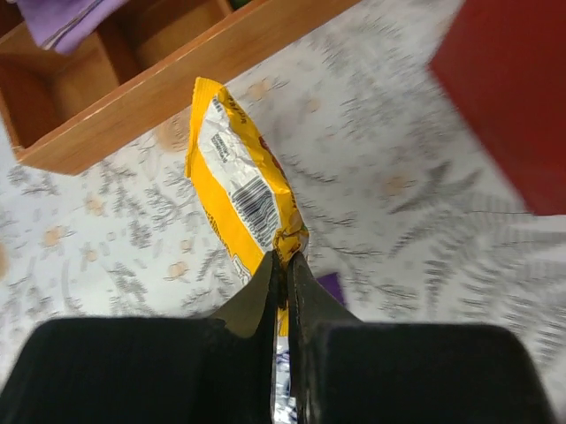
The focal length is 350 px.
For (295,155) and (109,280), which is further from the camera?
(109,280)

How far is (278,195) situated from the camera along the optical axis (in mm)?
146

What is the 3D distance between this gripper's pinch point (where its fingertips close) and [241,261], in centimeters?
2.1

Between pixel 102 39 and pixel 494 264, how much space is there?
0.287m

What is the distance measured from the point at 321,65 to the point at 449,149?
102 millimetres

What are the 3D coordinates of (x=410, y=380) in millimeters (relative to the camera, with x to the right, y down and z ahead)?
(11, 15, 31)

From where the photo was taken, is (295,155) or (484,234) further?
(295,155)

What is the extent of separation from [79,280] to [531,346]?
31.4 centimetres

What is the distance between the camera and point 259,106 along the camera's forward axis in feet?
0.805

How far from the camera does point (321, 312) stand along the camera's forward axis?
3.23 inches

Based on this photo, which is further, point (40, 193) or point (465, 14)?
point (40, 193)

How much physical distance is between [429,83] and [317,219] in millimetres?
113

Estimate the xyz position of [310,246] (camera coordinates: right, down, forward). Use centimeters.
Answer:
(1.6, 2.1, 23.1)

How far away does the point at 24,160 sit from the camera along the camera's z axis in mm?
229

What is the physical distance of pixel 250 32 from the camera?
214 mm

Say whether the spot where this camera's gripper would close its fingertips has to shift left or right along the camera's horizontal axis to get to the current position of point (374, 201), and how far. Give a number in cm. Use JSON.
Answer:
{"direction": "right", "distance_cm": 5.8}

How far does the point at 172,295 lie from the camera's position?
25.0cm

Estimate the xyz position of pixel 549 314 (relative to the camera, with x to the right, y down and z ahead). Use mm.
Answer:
(152, 57, 198)

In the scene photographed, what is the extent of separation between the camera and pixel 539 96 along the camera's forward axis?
140 mm

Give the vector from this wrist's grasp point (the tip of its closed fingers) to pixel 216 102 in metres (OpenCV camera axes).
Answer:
(-0.032, -0.072, 0.011)

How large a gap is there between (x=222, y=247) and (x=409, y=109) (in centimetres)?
15.6

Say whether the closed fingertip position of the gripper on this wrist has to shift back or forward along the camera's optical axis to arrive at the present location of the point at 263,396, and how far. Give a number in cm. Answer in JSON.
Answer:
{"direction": "back", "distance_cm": 8.6}

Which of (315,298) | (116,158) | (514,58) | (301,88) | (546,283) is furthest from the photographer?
(116,158)

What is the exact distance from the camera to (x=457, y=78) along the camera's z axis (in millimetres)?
191

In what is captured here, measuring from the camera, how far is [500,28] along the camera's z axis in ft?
0.459

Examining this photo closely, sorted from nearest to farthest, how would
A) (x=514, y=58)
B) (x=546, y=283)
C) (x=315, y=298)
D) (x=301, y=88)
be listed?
1. (x=315, y=298)
2. (x=514, y=58)
3. (x=546, y=283)
4. (x=301, y=88)

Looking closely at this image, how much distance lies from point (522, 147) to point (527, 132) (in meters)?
0.012
